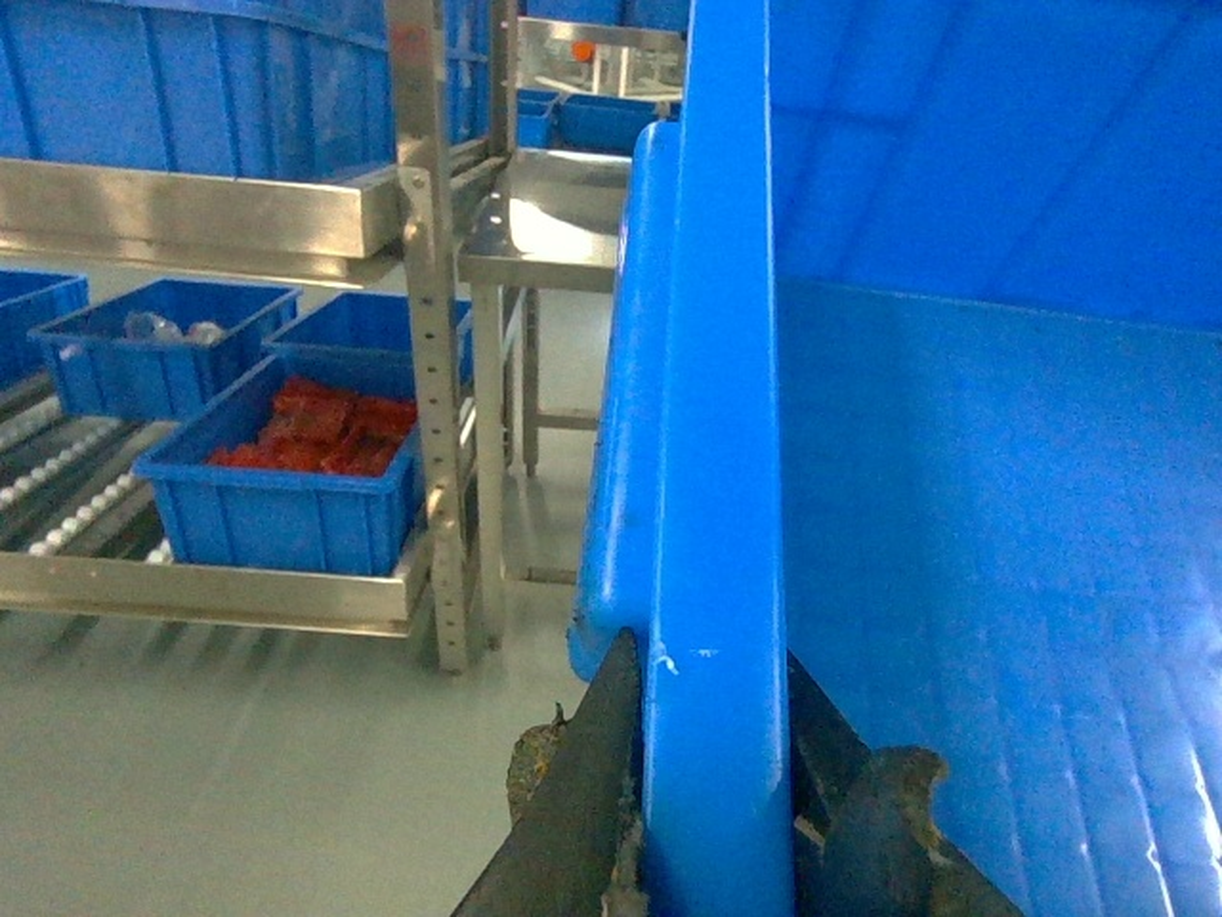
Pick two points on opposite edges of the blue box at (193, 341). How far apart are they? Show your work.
Actual size ≈ 48.9 cm
Edge pixels: (60, 392), (297, 302)
Apparent size = √((297 - 60)² + (392 - 302)²) = 254 px
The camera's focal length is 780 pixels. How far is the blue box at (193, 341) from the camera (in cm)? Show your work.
Distance = focal length × actual size / apparent size = 780 × 48.9 / 254 = 150.2 cm
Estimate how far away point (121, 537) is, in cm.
113.6
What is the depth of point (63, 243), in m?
0.77
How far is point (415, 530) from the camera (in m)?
1.17
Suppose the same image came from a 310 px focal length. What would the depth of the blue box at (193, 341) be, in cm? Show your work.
Distance = focal length × actual size / apparent size = 310 × 48.9 / 254 = 59.7 cm
